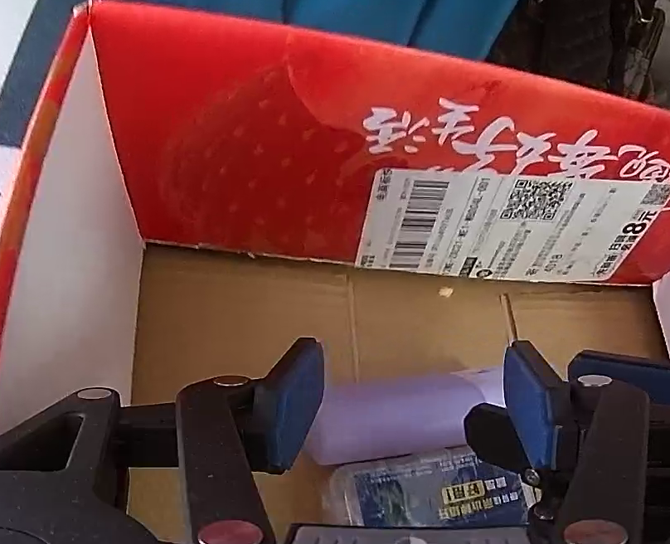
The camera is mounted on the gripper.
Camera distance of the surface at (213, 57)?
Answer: ~16.7 centimetres
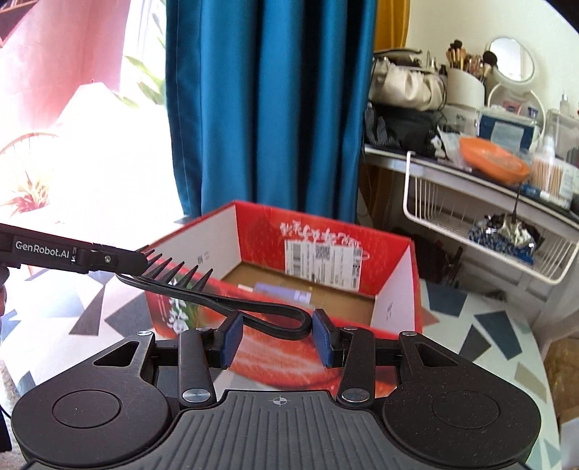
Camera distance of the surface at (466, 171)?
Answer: ~34.8 centimetres
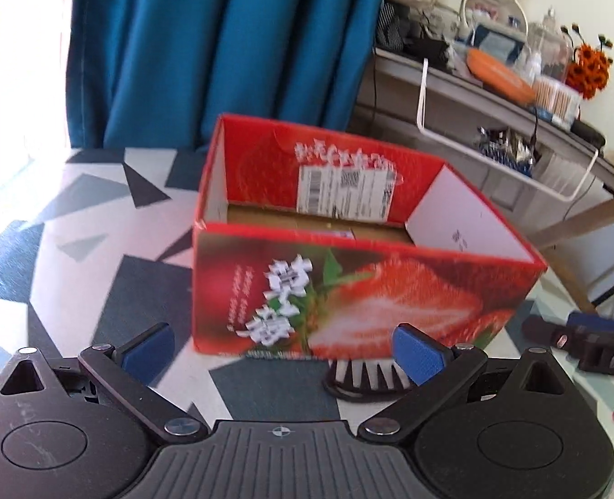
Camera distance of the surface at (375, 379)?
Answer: ~27.6 centimetres
